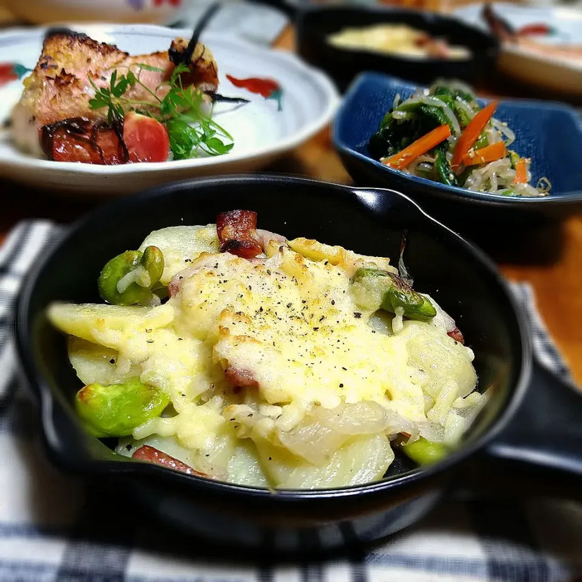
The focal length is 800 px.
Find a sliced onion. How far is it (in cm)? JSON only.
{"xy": [365, 419], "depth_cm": 28.2}
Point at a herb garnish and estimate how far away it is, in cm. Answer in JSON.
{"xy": [167, 111], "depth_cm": 35.6}
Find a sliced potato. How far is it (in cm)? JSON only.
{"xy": [333, 473], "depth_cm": 27.9}
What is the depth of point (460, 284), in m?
0.322
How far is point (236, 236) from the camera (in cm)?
33.7
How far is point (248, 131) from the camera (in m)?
0.398
